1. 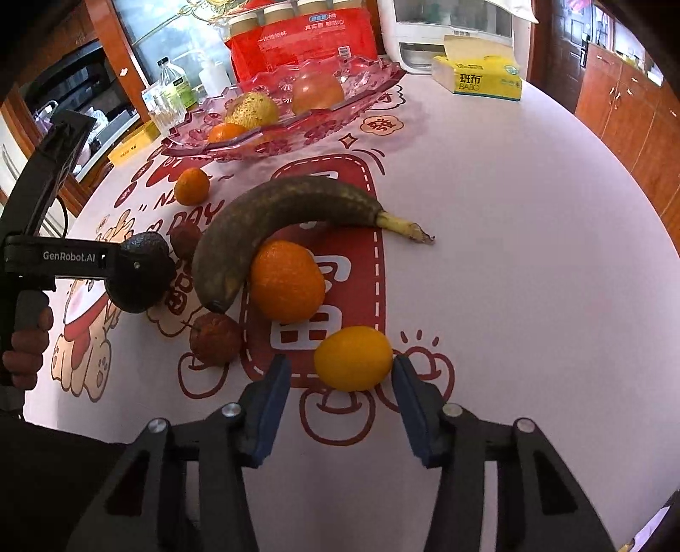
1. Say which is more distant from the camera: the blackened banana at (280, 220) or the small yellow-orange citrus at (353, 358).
Of the blackened banana at (280, 220) and the small yellow-orange citrus at (353, 358), the one farther from the camera is the blackened banana.
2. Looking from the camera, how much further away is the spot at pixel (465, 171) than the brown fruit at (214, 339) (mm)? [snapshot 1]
The spot at pixel (465, 171) sits deeper in the scene than the brown fruit at (214, 339), by 64 mm.
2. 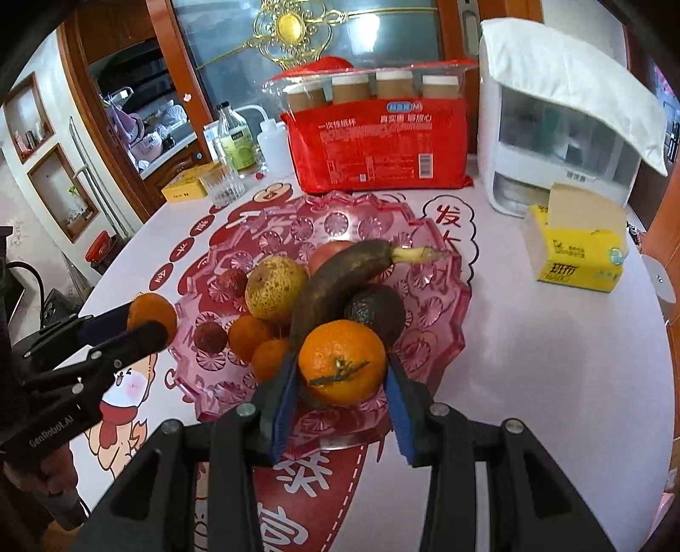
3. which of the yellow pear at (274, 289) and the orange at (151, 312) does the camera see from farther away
Of the yellow pear at (274, 289) and the orange at (151, 312), the one farther from the camera is the yellow pear.
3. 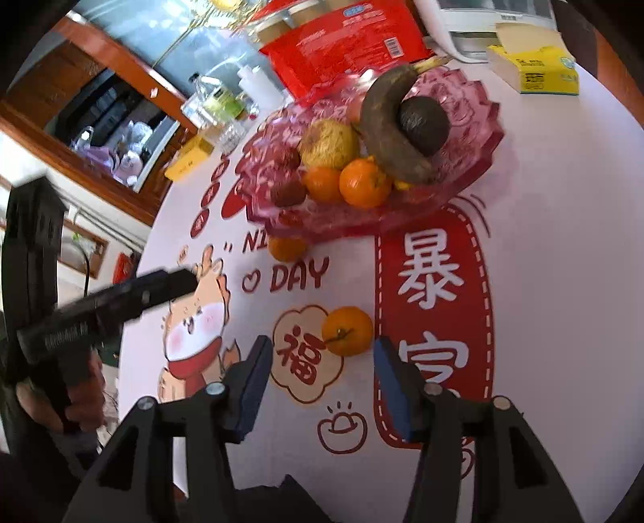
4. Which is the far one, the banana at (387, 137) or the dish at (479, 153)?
Between the banana at (387, 137) and the dish at (479, 153), the more distant from the lens is the banana.
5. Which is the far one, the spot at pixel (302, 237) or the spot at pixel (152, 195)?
In terms of distance to the camera, between the spot at pixel (302, 237) and the spot at pixel (152, 195) the larger belongs to the spot at pixel (152, 195).
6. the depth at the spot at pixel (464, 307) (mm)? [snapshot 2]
From where the picture was taken, the spot at pixel (464, 307) is about 176 mm away.
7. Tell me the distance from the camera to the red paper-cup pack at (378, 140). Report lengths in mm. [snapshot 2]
The depth of the red paper-cup pack at (378, 140) is 330 mm.
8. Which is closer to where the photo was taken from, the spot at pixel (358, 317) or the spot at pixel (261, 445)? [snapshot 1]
Of the spot at pixel (358, 317) and the spot at pixel (261, 445), the shallower in depth is the spot at pixel (261, 445).
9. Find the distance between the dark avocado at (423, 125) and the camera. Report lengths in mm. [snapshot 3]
The dark avocado at (423, 125) has a depth from the camera of 169 mm.
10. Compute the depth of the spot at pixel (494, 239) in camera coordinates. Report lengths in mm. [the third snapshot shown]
The distance between the lens and the spot at pixel (494, 239) is 168 mm.
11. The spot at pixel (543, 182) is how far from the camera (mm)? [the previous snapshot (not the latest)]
The camera sees the spot at pixel (543, 182) at a depth of 233 mm.
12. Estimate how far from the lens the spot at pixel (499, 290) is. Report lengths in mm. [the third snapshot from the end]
Seen from the camera, the spot at pixel (499, 290) lies at a depth of 141 mm.
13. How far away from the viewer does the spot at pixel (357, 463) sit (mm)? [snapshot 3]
Measured from the camera, the spot at pixel (357, 463) is 158 mm away.
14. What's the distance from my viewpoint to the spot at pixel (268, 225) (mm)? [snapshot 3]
The camera is separated from the spot at pixel (268, 225) by 194 mm.
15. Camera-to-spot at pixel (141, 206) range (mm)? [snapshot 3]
The camera sees the spot at pixel (141, 206) at a depth of 1060 mm.
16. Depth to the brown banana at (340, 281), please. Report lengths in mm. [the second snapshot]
Relative to the camera, the brown banana at (340, 281) sits at a depth of 188 mm.
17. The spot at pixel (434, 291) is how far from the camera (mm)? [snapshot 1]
The camera sees the spot at pixel (434, 291) at a depth of 148 mm.
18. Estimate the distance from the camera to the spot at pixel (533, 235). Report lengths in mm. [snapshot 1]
Along the camera's viewing axis, the spot at pixel (533, 235) is 154 mm out.
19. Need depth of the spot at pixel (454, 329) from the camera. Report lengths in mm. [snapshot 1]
The camera sees the spot at pixel (454, 329) at a depth of 135 mm.
